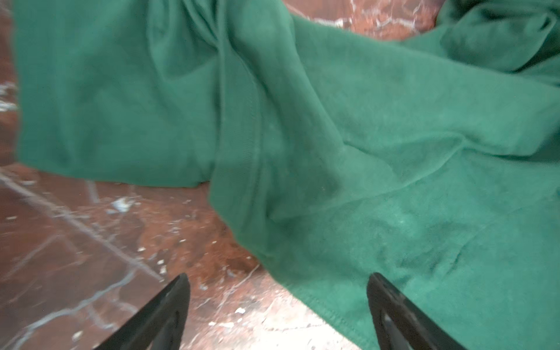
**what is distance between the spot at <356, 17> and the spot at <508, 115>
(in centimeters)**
Around 14.8 cm

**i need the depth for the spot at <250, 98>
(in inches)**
Around 5.3 in

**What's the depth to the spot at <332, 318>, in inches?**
Around 5.7 in

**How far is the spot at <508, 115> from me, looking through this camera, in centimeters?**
Around 13.5 cm

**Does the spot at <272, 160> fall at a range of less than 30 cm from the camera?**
Yes

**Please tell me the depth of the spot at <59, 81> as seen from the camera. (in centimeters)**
Around 12.4 cm

